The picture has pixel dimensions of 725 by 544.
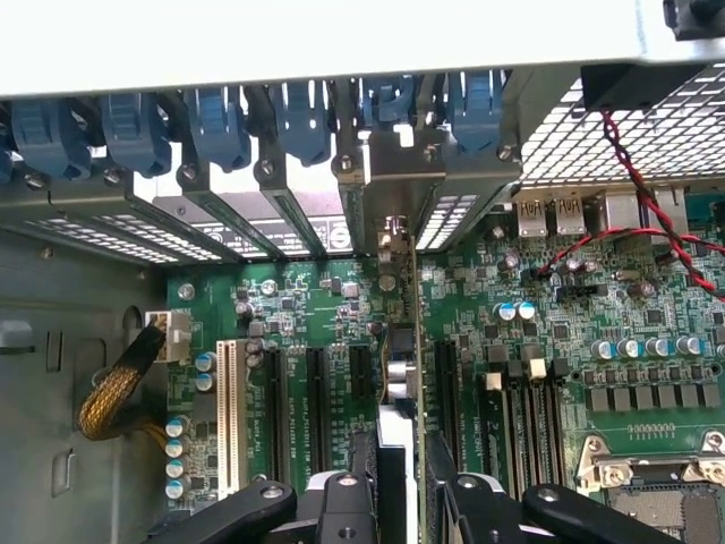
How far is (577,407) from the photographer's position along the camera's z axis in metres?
0.210

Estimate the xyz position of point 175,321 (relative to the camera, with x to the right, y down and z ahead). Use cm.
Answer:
(-8.5, 2.0, 20.2)

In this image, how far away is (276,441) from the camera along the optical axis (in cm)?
21.1

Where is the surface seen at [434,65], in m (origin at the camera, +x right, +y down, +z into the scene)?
(0.012, -0.035, 0.073)

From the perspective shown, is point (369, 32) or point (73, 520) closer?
point (369, 32)

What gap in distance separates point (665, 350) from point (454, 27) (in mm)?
201

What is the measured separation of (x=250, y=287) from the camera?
0.727 ft

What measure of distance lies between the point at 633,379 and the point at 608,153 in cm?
11.4

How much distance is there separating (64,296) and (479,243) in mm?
179

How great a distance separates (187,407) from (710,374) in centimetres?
25.1

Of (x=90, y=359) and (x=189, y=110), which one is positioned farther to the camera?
(x=90, y=359)

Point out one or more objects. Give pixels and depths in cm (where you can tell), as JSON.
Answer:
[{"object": "blue latches", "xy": [305, 119], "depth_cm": 10.3}, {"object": "motherboard", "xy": [327, 306], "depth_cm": 22.0}, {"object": "red-black wires", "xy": [647, 198]}, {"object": "gpu", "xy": [401, 351]}]

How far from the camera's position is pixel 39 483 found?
0.144 m

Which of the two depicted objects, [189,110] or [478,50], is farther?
[189,110]

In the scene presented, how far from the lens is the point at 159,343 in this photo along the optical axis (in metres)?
0.173

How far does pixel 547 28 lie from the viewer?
0.073 m

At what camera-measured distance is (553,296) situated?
0.218m

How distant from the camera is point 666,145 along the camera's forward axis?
0.152m
